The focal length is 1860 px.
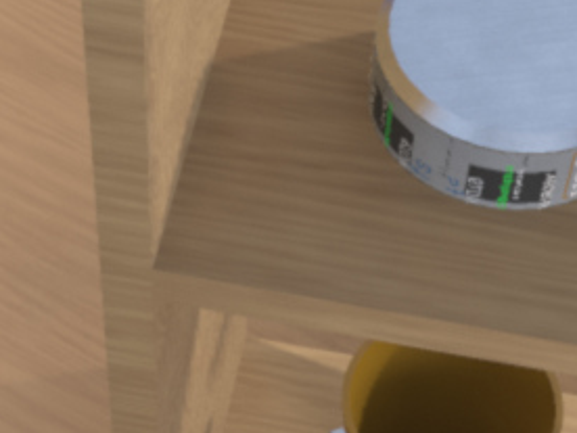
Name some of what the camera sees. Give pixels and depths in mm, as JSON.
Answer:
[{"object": "can", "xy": [511, 76], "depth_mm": 542}]

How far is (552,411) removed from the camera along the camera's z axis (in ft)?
2.393

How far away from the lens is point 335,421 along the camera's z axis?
0.831m

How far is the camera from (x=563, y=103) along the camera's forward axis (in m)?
0.536

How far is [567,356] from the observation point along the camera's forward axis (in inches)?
20.97

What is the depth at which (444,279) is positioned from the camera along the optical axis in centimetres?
54.0

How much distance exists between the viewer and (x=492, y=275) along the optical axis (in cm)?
54.1
